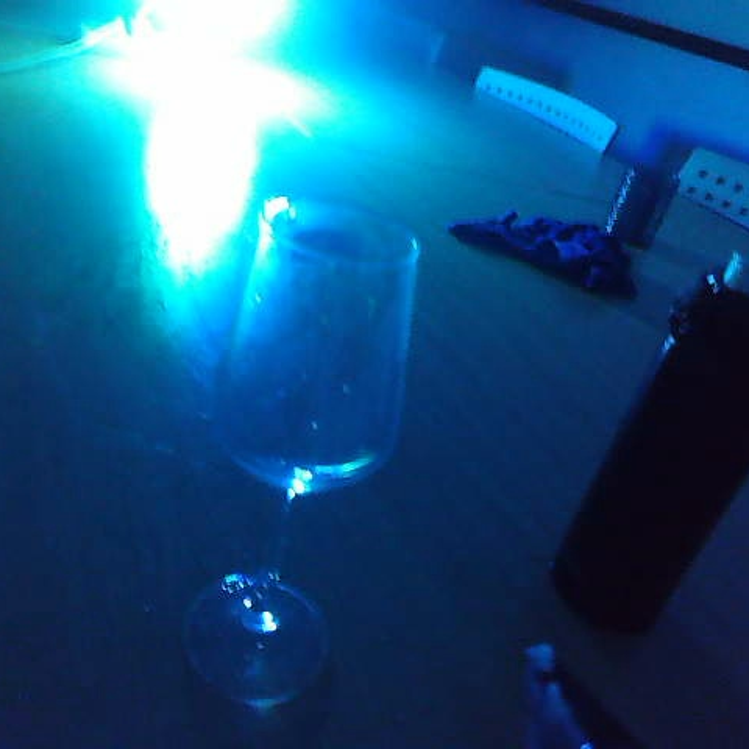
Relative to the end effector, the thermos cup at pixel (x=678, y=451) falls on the right.
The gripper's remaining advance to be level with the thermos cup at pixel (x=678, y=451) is 22 cm.
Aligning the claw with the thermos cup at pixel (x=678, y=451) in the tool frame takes 18 cm to the right and 12 cm down.
